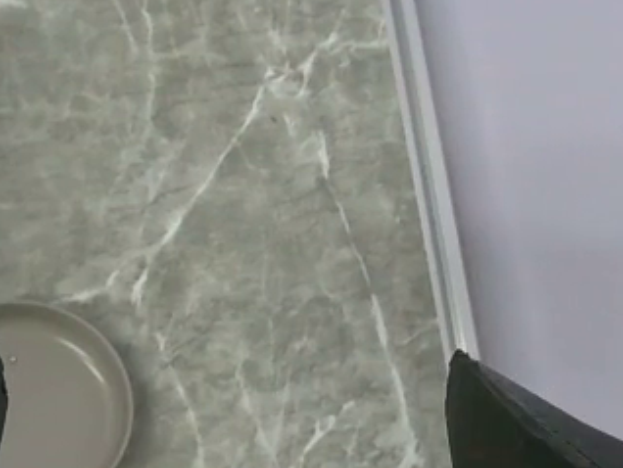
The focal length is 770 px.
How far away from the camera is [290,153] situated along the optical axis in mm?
483

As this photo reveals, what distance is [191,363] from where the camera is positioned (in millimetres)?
423

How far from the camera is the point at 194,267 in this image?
0.442m

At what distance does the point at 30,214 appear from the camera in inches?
16.68

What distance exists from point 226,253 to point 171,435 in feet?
0.359

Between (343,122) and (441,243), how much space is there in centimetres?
9.9

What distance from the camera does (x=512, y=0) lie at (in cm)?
48.4

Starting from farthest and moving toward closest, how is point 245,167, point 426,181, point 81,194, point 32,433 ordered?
point 426,181 → point 245,167 → point 81,194 → point 32,433

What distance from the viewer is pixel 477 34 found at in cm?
51.7

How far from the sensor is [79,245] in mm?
426

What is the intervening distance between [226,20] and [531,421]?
434 mm

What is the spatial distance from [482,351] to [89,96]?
0.941 feet

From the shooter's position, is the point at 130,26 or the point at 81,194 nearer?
the point at 81,194

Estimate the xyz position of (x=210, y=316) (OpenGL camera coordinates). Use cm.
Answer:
(-5.8, -4.7, -43.5)

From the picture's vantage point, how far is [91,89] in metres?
0.459

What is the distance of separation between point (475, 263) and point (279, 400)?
0.512 feet

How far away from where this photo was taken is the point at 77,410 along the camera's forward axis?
0.390 metres

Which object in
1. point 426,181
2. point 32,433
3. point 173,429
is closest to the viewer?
point 32,433

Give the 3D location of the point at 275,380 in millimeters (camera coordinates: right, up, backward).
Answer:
(-21, -84, -434)

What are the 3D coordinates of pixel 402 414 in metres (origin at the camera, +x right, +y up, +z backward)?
(0.052, -0.105, -0.450)

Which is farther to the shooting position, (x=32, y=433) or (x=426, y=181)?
(x=426, y=181)

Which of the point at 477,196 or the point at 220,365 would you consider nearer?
the point at 220,365

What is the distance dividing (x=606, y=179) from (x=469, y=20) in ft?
0.543
